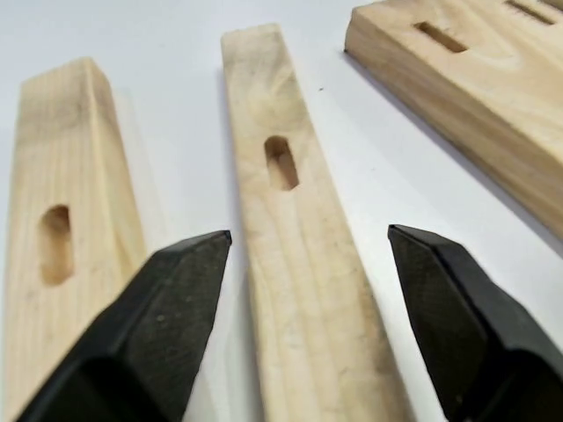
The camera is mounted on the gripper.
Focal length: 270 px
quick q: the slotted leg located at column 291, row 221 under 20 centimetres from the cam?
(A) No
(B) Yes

(B) Yes

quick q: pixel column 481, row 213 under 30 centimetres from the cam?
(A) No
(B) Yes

(B) Yes

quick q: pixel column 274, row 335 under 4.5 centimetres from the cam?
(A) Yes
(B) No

(B) No

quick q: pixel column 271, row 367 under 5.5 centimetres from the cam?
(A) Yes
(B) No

(B) No

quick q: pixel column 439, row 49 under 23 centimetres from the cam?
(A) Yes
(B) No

(A) Yes

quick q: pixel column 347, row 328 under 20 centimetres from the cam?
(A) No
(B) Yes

(B) Yes

